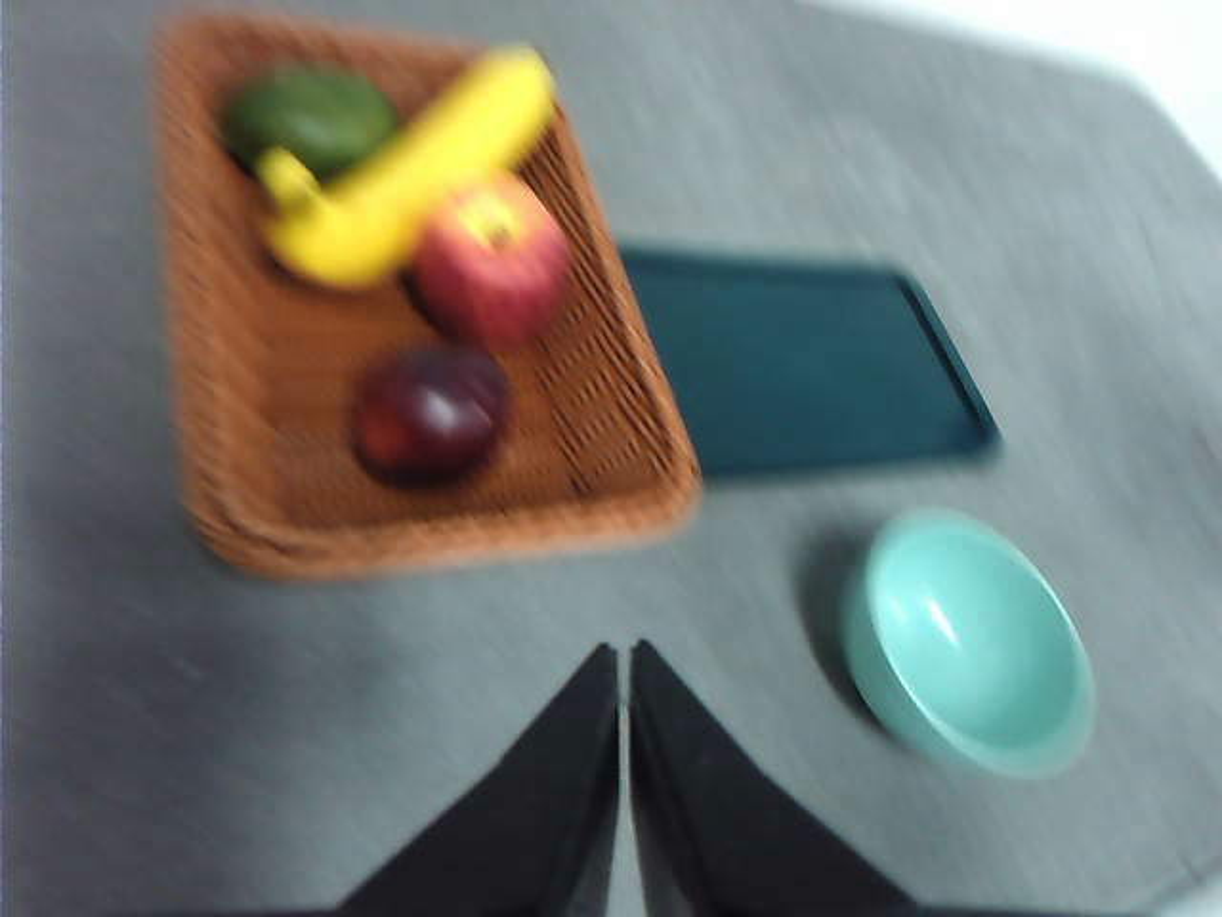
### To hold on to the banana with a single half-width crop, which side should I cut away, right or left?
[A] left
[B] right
B

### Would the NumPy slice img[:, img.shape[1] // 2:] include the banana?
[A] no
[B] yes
A

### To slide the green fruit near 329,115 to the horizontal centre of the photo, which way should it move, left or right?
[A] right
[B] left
A

